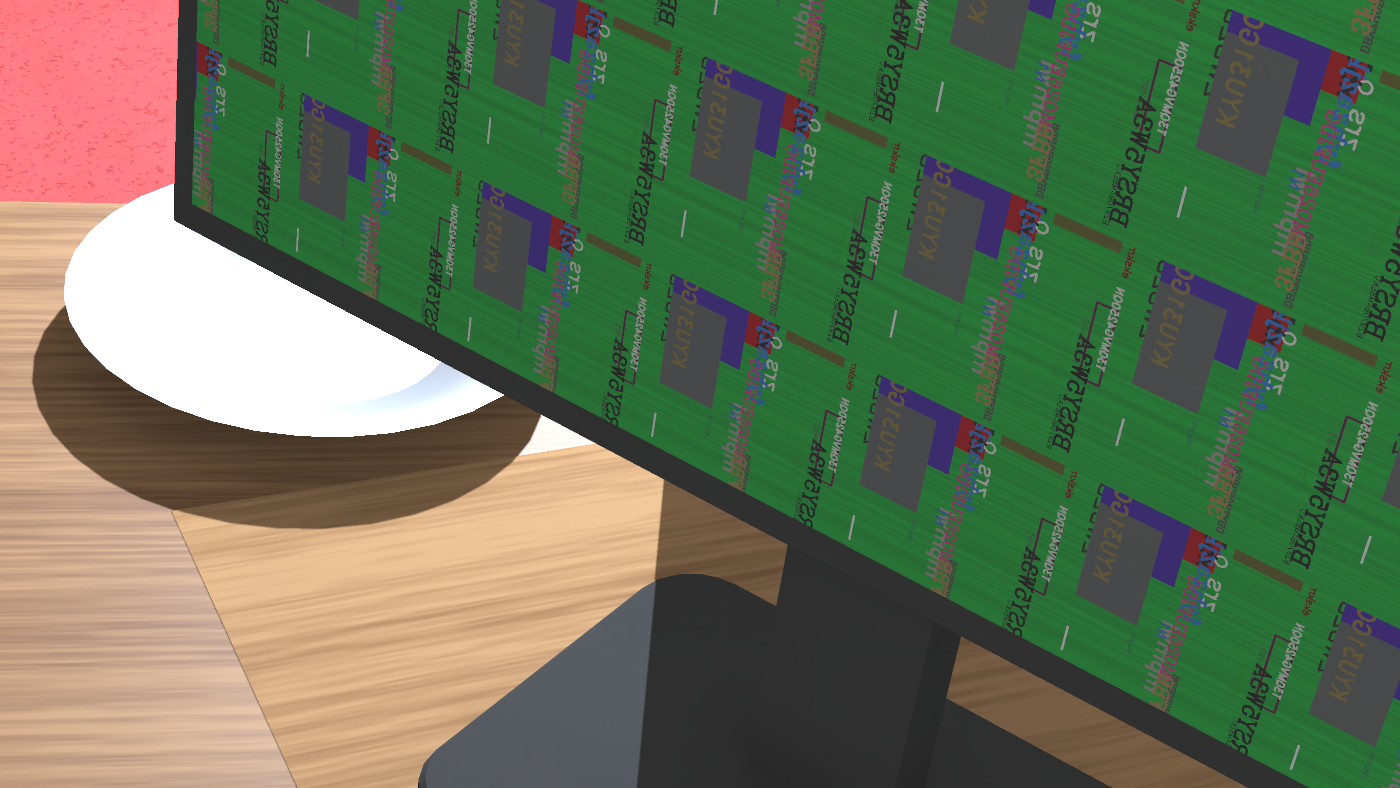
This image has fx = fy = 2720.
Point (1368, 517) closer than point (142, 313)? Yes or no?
Yes
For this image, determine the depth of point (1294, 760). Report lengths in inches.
30.6 inches
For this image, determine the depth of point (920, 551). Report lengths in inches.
32.5 inches
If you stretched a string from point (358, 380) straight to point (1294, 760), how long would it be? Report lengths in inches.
17.7 inches
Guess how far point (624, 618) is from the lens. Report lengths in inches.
38.5 inches
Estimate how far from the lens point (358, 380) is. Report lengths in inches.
42.8 inches
